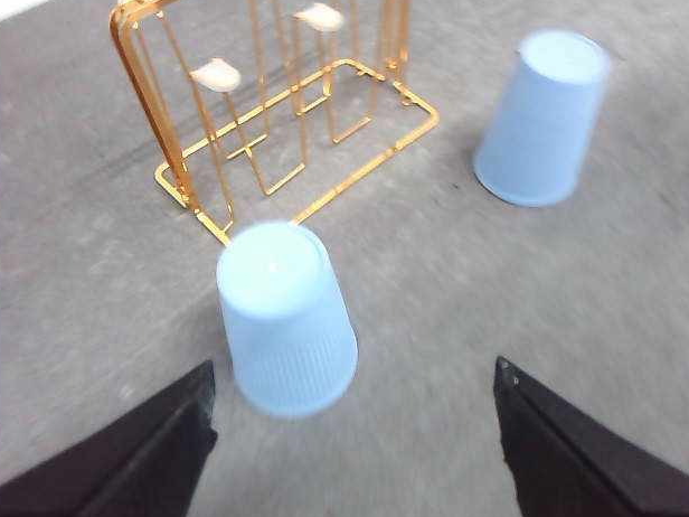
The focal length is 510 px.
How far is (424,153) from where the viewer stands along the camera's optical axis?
1.471 feet

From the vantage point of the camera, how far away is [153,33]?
1.844 feet

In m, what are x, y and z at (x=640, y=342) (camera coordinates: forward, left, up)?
(0.343, -0.200, -0.057)

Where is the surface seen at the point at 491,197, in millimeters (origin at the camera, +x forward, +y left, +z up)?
(419, -122, 51)

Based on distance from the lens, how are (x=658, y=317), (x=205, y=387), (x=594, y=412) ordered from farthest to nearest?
(x=658, y=317) → (x=594, y=412) → (x=205, y=387)

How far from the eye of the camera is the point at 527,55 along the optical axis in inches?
13.63

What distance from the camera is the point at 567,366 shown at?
1.100 feet

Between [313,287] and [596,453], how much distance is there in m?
0.178

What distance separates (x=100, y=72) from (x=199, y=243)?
0.838ft

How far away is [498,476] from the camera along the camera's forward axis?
0.986ft

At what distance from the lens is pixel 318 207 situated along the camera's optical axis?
1.366ft

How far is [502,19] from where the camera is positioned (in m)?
0.556

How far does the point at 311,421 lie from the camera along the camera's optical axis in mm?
323

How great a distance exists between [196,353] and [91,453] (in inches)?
10.87

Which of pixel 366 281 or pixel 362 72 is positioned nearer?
pixel 366 281

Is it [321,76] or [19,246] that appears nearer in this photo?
[19,246]

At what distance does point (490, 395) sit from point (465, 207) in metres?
0.156

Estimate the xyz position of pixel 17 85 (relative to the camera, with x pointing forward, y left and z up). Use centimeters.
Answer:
(51.8, 32.9, 17.4)

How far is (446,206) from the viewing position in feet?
1.361

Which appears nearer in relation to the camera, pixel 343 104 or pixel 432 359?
pixel 432 359

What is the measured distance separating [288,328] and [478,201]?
23.0 centimetres

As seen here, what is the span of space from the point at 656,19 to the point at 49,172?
0.633 metres

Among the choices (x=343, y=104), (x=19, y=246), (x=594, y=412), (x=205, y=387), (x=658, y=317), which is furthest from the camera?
(x=343, y=104)
